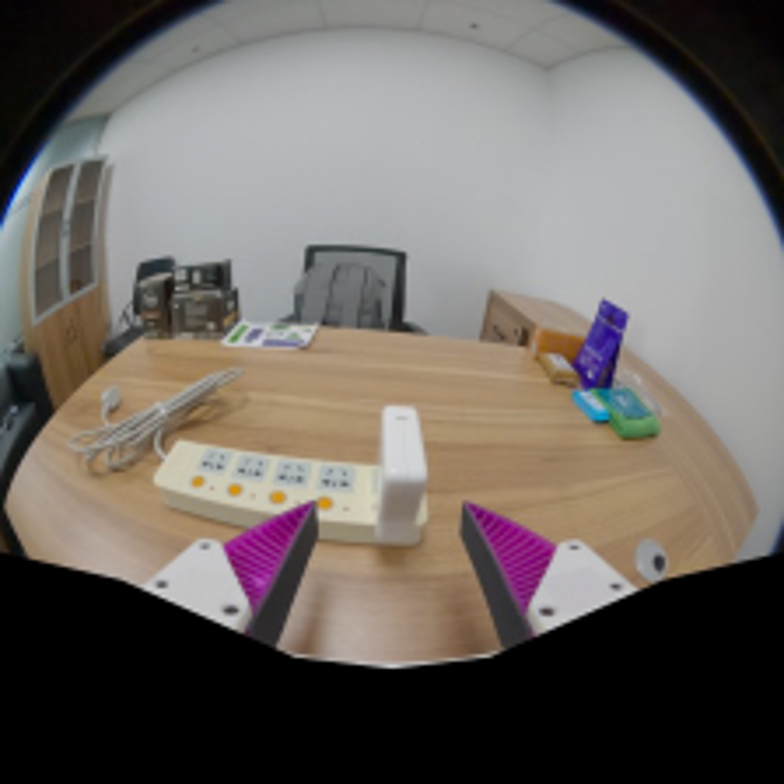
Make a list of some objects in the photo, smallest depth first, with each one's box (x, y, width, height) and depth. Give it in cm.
- white power strip: [525, 539, 112, 95]; 6.6 cm
- white power strip: [154, 406, 273, 140]; 18.6 cm
- white power adapter: [374, 406, 53, 140]; 18.6 cm
- green packet: [592, 388, 70, 50]; 44.1 cm
- blue packet: [570, 388, 39, 36]; 47.5 cm
- black cardboard box: [136, 273, 36, 67]; 49.8 cm
- black cardboard box: [175, 259, 56, 35]; 50.4 cm
- black cardboard box: [172, 290, 66, 50]; 53.9 cm
- purple snack bag: [574, 301, 56, 87]; 54.5 cm
- brown packet: [536, 354, 42, 34]; 56.5 cm
- orange box: [528, 329, 56, 35]; 64.9 cm
- gray backpack: [294, 262, 91, 67]; 103.4 cm
- black office chair: [284, 245, 140, 87]; 115.4 cm

